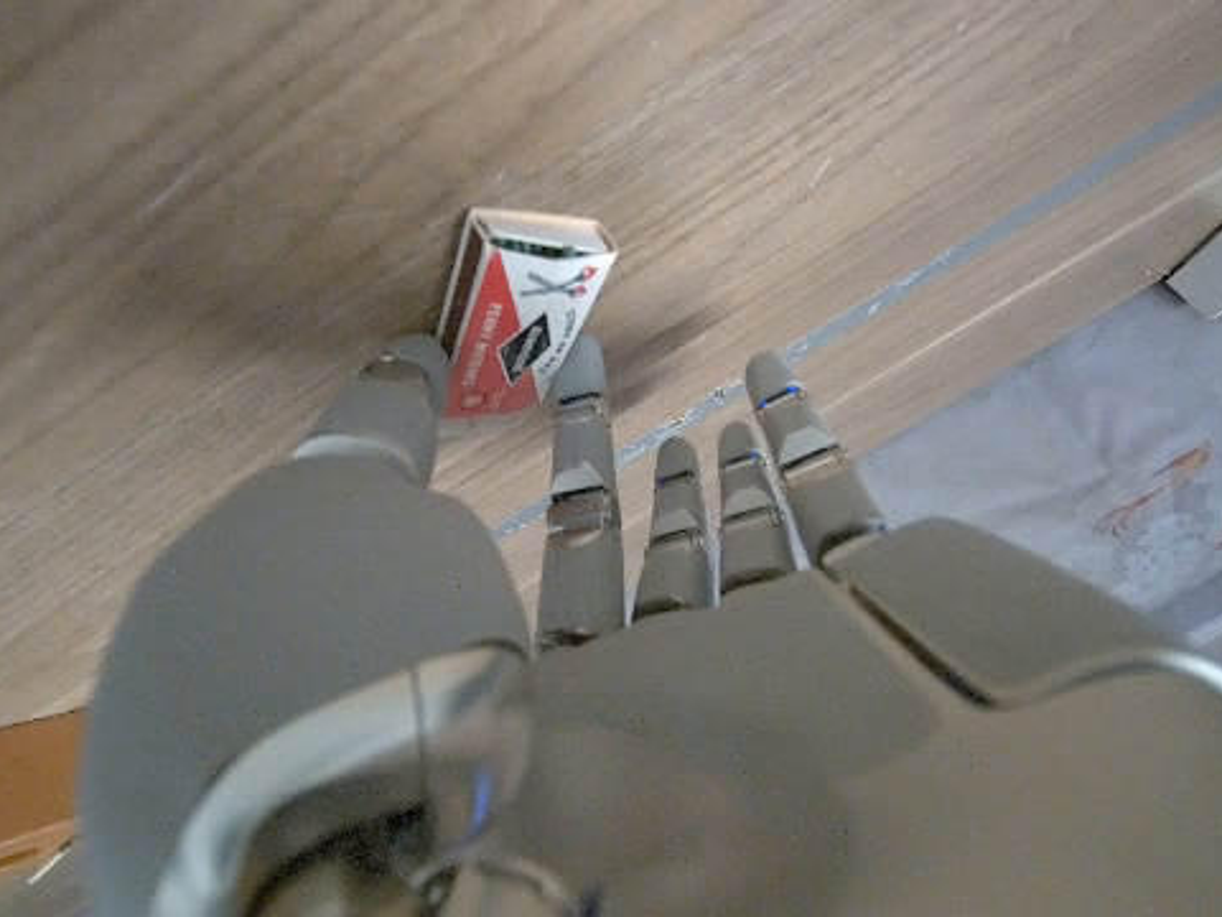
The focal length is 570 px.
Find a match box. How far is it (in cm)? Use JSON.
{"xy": [528, 314], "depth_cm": 14.0}
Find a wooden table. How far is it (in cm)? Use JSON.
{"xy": [77, 233], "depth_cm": 9.6}
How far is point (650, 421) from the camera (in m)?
0.244
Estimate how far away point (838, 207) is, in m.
0.186
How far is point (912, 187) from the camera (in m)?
0.196
